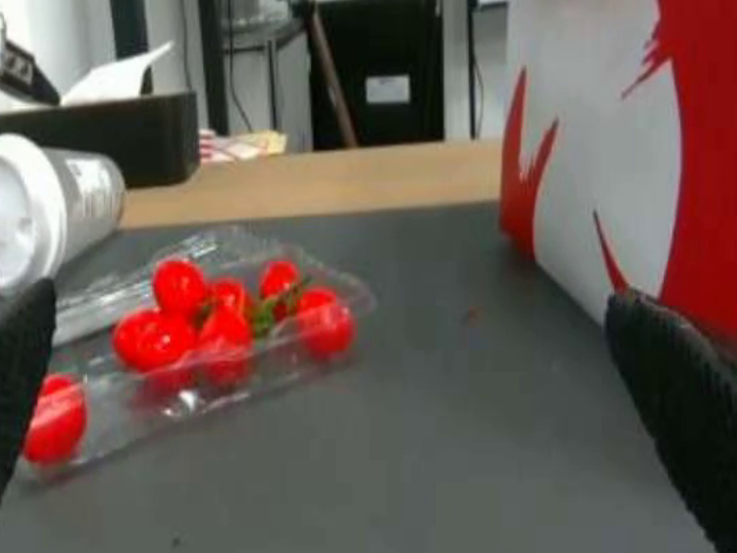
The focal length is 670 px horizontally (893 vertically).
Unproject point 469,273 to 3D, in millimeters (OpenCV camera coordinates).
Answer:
(67, -2, 476)

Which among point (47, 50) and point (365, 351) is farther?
point (47, 50)

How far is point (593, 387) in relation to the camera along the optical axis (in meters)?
0.338

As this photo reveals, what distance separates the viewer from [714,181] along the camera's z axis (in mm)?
265

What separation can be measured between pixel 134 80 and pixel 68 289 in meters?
0.418

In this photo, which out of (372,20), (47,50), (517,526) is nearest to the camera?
(517,526)

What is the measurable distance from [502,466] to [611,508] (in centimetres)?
4.3

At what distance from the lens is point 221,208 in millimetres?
670

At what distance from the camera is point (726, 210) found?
0.855 feet

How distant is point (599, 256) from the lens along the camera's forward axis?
354 millimetres

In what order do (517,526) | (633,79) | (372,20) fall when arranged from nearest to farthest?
1. (517,526)
2. (633,79)
3. (372,20)

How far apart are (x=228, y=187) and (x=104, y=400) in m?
0.463

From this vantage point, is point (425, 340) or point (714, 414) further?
point (425, 340)

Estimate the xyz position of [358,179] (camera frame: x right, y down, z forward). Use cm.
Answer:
(-1.3, -7.8, 72.2)

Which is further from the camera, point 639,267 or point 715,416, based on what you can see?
point 639,267

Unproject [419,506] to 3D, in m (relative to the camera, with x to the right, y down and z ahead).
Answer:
(0.019, 0.067, 0.268)

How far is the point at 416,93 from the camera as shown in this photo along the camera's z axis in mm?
2791

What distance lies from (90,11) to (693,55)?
0.911m

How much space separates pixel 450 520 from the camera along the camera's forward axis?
0.852ft

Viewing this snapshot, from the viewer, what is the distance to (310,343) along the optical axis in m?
0.357

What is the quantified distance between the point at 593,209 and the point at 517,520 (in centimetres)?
14.3

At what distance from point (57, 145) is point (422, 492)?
0.644m

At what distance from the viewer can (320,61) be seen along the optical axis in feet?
9.228
